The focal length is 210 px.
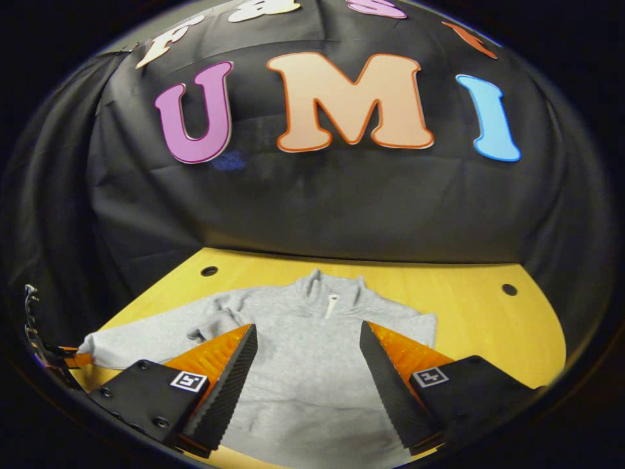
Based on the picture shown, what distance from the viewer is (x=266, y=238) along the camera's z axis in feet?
1.835

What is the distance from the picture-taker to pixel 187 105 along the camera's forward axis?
383mm

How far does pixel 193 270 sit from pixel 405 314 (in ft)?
1.819

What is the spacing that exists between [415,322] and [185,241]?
2.229 ft

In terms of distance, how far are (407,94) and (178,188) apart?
0.651 m

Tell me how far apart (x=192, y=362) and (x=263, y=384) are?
19.2cm

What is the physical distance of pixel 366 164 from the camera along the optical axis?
436mm

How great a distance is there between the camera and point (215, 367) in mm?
78

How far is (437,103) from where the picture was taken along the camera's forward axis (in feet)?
1.111

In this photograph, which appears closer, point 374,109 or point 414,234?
point 374,109

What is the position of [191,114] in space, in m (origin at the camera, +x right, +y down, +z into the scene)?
(-0.317, -0.364, 0.398)

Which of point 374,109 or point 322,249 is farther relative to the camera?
point 322,249

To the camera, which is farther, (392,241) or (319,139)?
(392,241)

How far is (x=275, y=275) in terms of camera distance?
503mm

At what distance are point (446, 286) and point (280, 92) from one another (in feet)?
2.138

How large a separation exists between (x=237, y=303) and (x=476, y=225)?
0.620 m

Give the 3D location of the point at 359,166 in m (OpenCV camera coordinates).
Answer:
(0.107, -0.174, 0.440)

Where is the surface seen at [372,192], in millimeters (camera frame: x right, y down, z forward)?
(138, -109, 458)

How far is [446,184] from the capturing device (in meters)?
0.413

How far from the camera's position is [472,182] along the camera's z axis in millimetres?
394

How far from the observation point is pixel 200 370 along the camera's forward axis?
0.072 metres
